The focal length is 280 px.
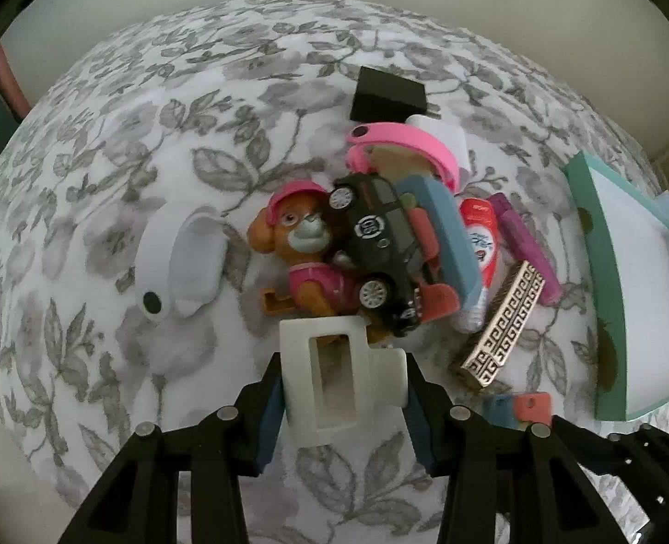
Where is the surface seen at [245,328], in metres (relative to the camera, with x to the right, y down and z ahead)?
(-0.044, 0.028, 0.133)

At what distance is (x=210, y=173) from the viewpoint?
163mm

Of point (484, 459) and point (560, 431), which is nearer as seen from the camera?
point (484, 459)

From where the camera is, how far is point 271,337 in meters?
0.13

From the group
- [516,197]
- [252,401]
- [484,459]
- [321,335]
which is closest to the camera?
[484,459]

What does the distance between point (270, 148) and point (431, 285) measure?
5.24 inches

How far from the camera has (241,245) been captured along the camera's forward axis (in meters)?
0.15

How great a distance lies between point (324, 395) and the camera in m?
0.10

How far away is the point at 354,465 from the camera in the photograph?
11.4 centimetres

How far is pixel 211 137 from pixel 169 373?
0.517 ft

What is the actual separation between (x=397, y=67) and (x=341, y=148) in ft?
0.45

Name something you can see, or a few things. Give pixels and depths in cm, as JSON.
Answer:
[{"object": "black toy car", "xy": [378, 242], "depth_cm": 10.4}, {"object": "floral cloth", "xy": [134, 132], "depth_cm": 17.8}, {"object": "black charger", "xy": [388, 95], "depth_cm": 16.2}, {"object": "white earbud-like case", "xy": [175, 257], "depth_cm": 9.9}]

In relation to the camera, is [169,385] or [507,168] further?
[507,168]

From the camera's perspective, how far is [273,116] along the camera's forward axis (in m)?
0.18

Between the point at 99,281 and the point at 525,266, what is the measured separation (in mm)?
262

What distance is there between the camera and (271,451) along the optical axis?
0.07 meters

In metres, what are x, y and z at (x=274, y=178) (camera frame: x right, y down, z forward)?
(-0.036, -0.057, 0.164)

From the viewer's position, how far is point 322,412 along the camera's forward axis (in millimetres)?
99
